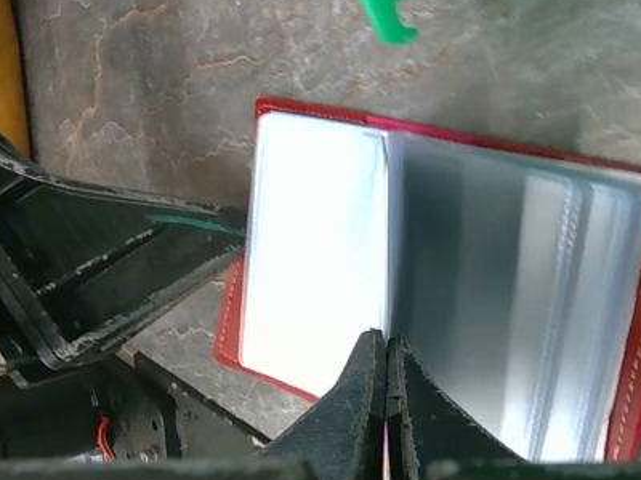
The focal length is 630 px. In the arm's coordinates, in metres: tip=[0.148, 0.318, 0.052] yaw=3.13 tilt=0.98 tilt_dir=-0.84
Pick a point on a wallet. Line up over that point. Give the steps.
Wallet: pixel (528, 264)
Going straight down, the gripper lands at: (476, 317)
Offset right in the image ≈ 0.015 m
Offset up in the image ≈ 0.016 m
Image right, in the arm's axes = (cos(yaw), sin(yaw)) = (cos(3.13), sin(3.13)) = (-1.000, 0.012)
Image up, in the arm's axes = (-sin(yaw), cos(yaw)) = (-0.012, -1.000)
Move = offset right × image right + offset up × image up = 0.015 × (-1.000, 0.012) + 0.016 × (-0.012, -1.000) = (-0.015, -0.016) m
Target = tip + move = (0.148, 0.318) + (-0.015, -0.016) = (0.133, 0.302) m
Distance to move = √((-0.015)² + (-0.016)²) = 0.022 m
Lined up before the move (within 0.02 m)? 0.022 ≥ 0.02, so no
